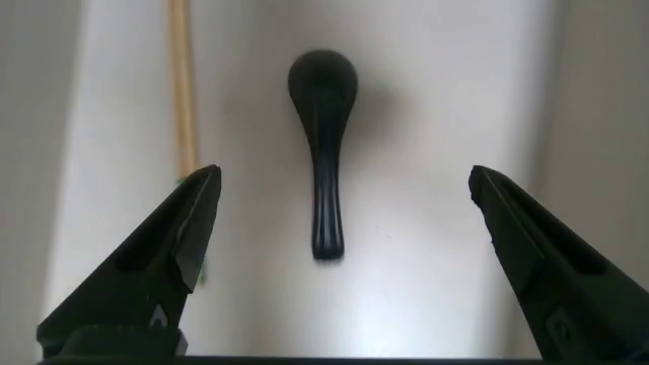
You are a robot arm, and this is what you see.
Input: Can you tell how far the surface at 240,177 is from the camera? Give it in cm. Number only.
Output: 24.2
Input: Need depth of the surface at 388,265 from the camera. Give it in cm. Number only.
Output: 25.8
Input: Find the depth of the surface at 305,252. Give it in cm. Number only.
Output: 25.4
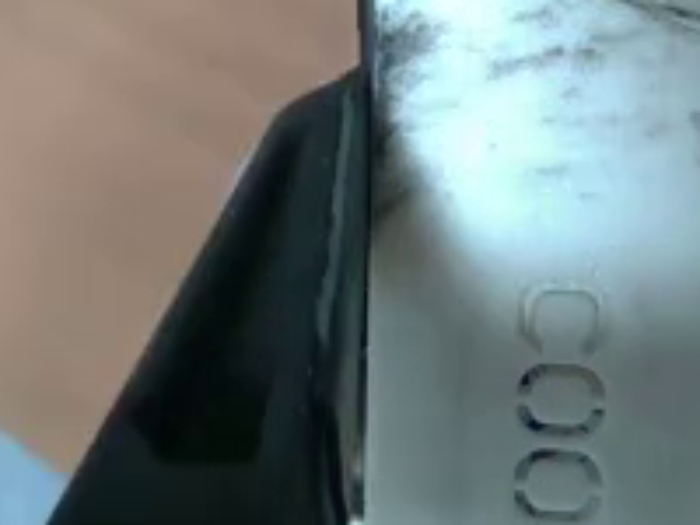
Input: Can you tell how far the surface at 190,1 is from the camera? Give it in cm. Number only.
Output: 63.6
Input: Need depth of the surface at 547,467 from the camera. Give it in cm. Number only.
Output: 12.6
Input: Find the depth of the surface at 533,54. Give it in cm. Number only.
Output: 12.0
